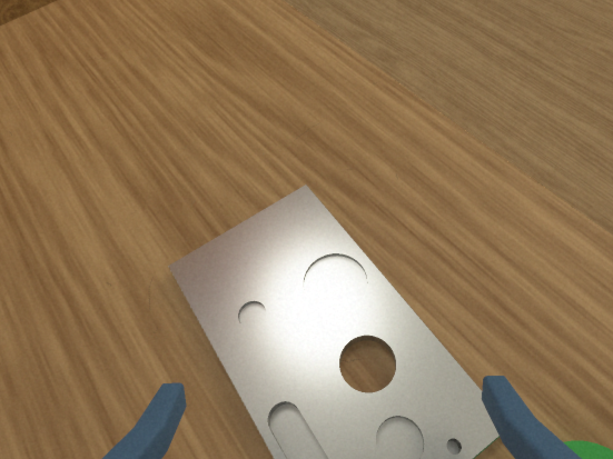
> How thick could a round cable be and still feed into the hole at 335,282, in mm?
39 millimetres
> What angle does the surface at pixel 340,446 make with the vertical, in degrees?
90°
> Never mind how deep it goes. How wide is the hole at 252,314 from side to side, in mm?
17 millimetres
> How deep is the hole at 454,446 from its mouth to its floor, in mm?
8 millimetres
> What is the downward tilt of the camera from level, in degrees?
58°
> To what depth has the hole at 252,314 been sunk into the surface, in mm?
3 millimetres
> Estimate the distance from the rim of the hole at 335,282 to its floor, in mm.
3 millimetres
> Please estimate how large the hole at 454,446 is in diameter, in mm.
7 millimetres
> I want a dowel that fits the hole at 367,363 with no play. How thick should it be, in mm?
31 millimetres
